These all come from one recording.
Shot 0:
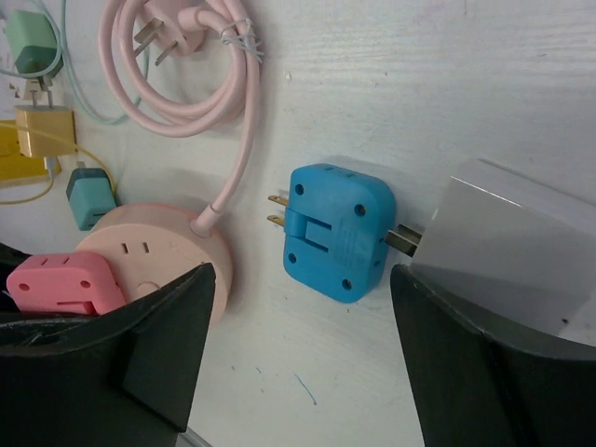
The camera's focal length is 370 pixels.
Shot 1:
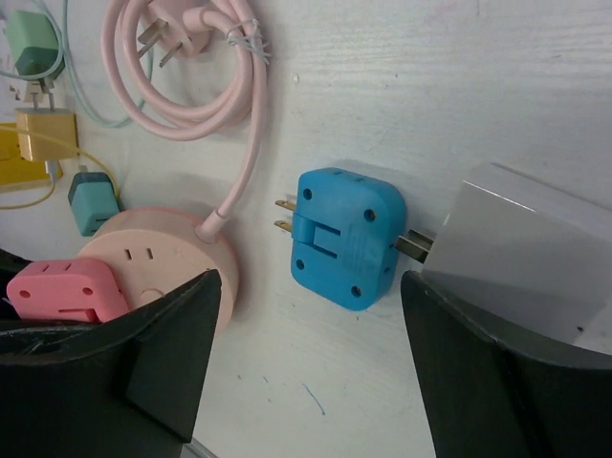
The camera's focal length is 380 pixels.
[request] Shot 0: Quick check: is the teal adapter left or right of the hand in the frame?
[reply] Left.
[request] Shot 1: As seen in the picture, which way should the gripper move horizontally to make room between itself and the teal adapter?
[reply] Right.
